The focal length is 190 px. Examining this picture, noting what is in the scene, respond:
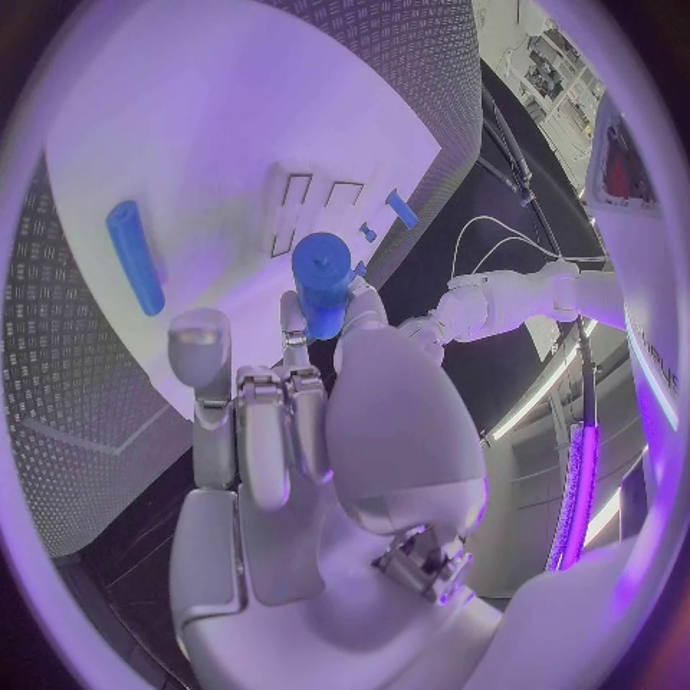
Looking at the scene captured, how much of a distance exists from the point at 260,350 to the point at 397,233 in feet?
1.085

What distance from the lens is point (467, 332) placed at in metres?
0.319

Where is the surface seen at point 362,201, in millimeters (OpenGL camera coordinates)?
(27, 120, -183)

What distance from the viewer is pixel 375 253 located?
0.365 m

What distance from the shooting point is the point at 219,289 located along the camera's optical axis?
0.126 metres

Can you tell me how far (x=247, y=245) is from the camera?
0.121 meters

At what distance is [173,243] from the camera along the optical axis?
74 millimetres

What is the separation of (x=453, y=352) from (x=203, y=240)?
3.558 feet

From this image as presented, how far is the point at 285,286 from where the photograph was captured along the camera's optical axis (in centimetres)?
20.0

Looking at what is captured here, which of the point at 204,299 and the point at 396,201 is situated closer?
the point at 204,299

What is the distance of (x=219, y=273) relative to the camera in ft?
0.383

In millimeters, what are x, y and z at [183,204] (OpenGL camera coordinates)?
(-74, 54, -66)

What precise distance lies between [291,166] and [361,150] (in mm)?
70

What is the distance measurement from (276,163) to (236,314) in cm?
11.2

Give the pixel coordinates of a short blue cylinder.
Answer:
(325, 281)

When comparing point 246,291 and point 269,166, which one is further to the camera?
point 246,291

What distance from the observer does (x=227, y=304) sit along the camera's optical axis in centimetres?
14.5

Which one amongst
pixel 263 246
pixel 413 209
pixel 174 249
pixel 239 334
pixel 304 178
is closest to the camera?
pixel 174 249
